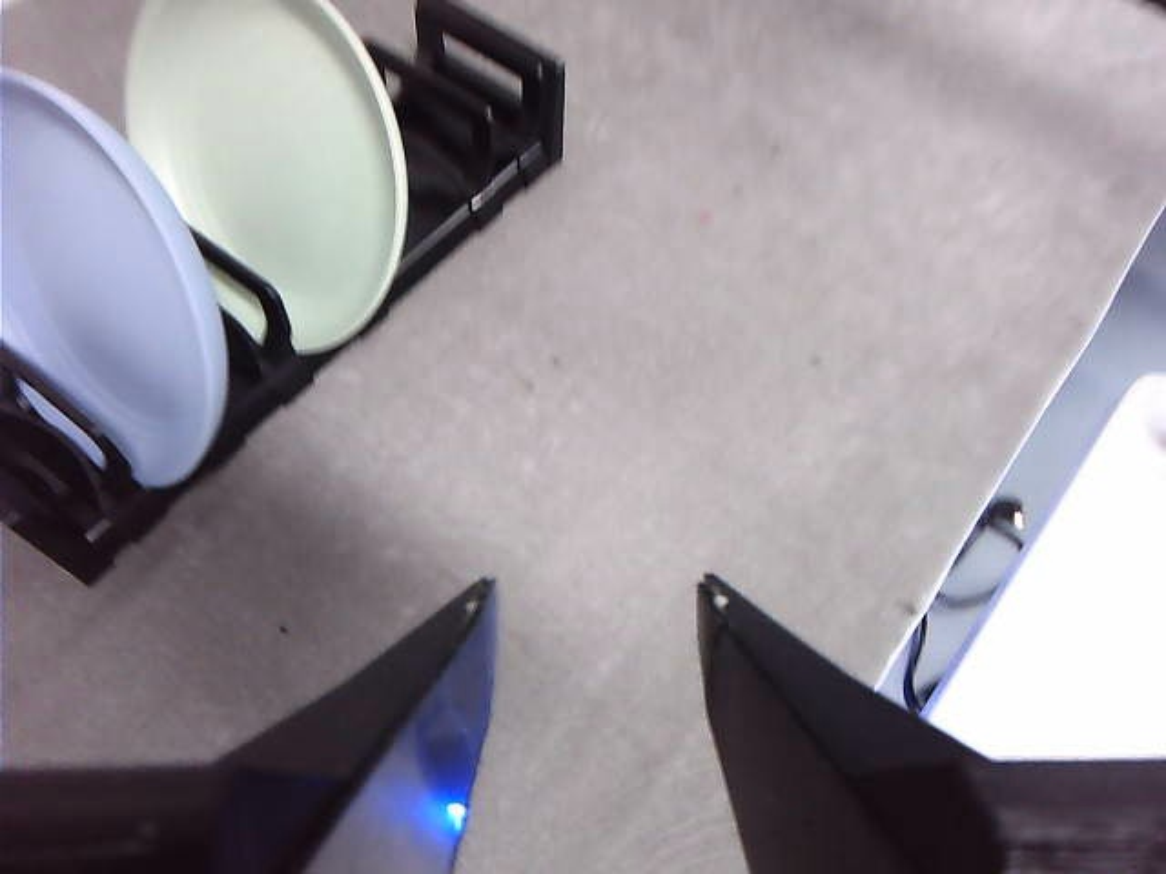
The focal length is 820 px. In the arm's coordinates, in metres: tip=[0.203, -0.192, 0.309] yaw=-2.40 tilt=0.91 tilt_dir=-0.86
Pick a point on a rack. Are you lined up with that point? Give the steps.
Rack: at (50, 505)
Spot straight below the gripper: (571, 833)
Error right in the picture ~ -0.261 m
Error up in the picture ~ 0.143 m
Picture right, in the arm's axes = (cos(yaw), sin(yaw)) = (cos(-2.40), sin(-2.40)) = (-0.737, -0.675)
Picture up, in the arm's axes = (-sin(yaw), cos(yaw)) = (0.675, -0.737)
Move = error right * picture right + error up * picture up = -0.261 * (-0.737, -0.675) + 0.143 * (0.675, -0.737) = (0.289, 0.071) m
Goal = tip + move = (0.203, -0.192) + (0.289, 0.071) = (0.492, -0.121) m
Distance to move = sqrt(0.289**2 + 0.071**2) = 0.298 m
Lined up (within 0.02 m)? 0.298 >= 0.02, so no
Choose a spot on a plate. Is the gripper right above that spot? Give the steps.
Plate: at (261, 119)
Spot straight below the gripper: (571, 833)
Error right in the picture ~ -0.173 m
Error up in the picture ~ 0.338 m
Picture right, in the arm's axes = (cos(yaw), sin(yaw)) = (cos(-2.40), sin(-2.40)) = (-0.737, -0.675)
Picture up, in the arm's axes = (-sin(yaw), cos(yaw)) = (0.675, -0.737)
Move = error right * picture right + error up * picture up = -0.173 * (-0.737, -0.675) + 0.338 * (0.675, -0.737) = (0.356, -0.132) m
Goal = tip + move = (0.203, -0.192) + (0.356, -0.132) = (0.559, -0.324) m
Distance to move = sqrt(0.356**2 + (-0.132)**2) = 0.380 m
Lined up (within 0.02 m)? 0.380 >= 0.02, so no
